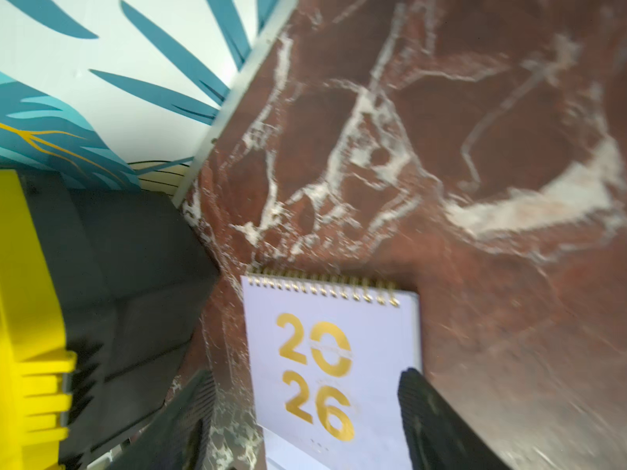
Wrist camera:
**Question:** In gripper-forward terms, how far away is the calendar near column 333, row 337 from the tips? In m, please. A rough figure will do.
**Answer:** 0.07 meters

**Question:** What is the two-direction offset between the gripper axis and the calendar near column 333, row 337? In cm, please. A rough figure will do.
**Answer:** Right: 2 centimeters, down: 6 centimeters

